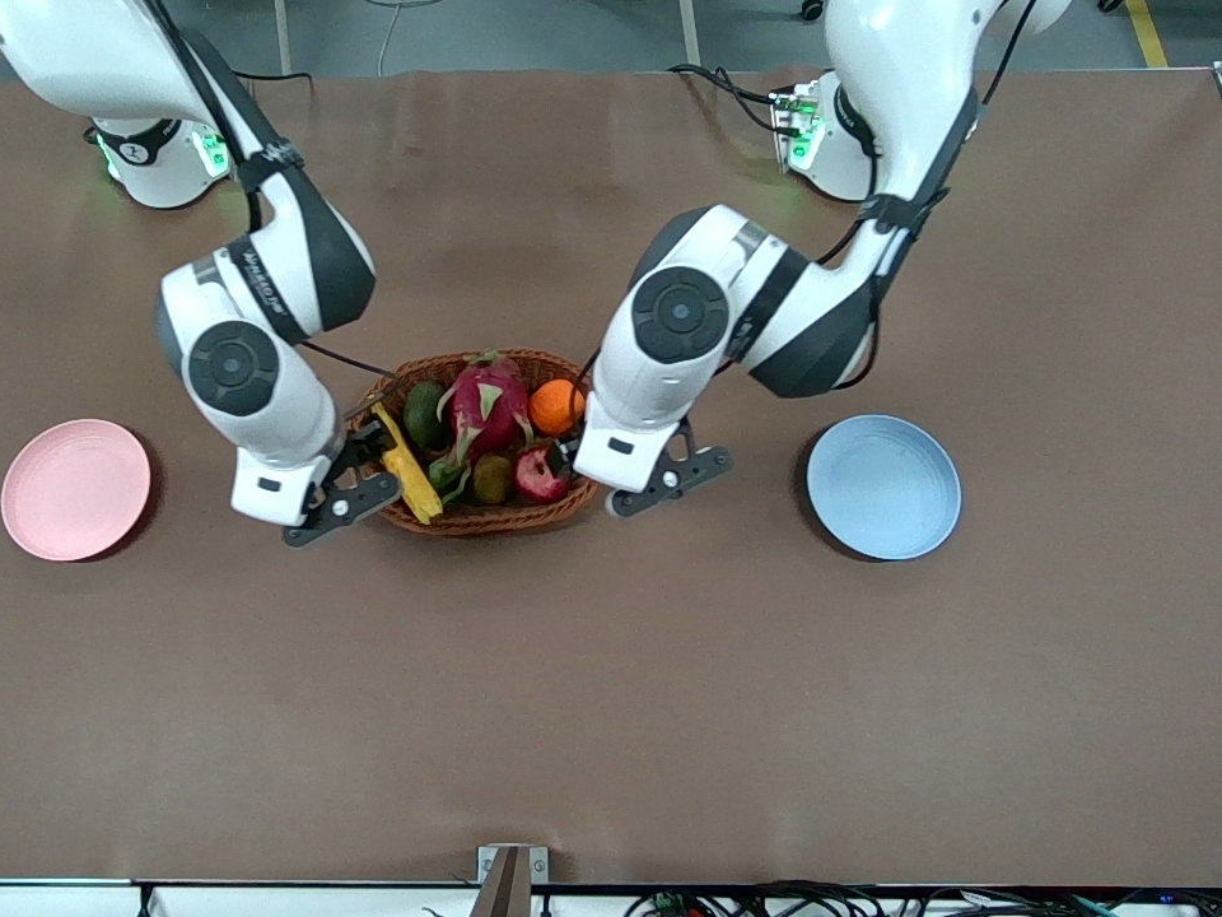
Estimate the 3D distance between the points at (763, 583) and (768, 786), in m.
0.242
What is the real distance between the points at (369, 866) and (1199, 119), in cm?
165.4
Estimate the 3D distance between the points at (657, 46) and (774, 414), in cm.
172.6
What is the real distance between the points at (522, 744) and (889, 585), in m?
0.509
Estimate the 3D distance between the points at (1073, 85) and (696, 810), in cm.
129.1
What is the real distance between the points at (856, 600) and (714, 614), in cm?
18.2
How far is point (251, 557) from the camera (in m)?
1.100
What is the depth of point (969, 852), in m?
0.959
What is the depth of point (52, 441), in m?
1.144
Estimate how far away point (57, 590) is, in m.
1.089
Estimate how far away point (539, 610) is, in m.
1.066
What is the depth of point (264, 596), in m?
1.081
